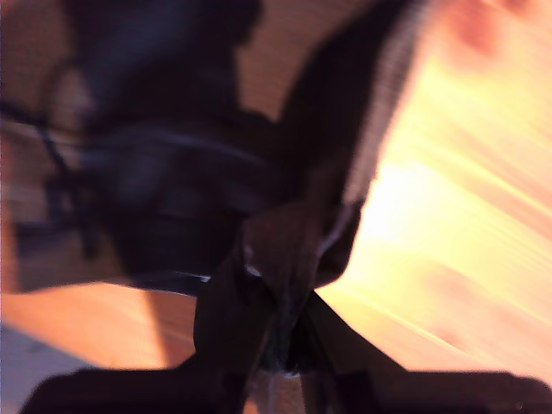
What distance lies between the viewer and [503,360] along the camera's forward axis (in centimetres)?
27.5

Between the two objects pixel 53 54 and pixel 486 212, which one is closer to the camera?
pixel 53 54

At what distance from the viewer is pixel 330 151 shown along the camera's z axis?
0.770 feet

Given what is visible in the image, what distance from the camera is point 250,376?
0.08 meters

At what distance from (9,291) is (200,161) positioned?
15.6 centimetres

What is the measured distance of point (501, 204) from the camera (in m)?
0.25

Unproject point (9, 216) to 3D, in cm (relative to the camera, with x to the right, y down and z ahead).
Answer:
(-16.7, 0.6, 24.2)

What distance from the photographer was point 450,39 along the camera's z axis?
22.3cm

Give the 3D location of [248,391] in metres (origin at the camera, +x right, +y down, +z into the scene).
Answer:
(-0.006, 0.035, 0.076)

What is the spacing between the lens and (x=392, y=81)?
227 mm

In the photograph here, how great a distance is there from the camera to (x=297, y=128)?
0.760 ft

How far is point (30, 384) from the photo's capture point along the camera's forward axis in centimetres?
27.8

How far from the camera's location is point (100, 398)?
53 mm

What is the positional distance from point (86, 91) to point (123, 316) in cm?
14.5

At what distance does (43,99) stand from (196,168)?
3.65 inches

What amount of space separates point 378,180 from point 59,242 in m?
0.20

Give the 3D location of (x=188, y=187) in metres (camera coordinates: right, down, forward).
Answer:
(-0.057, -0.012, 0.242)

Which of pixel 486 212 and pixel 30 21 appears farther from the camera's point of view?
pixel 486 212

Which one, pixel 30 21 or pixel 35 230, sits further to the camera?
pixel 35 230

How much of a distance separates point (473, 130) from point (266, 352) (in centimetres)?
20.2

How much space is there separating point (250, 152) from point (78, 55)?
0.355ft
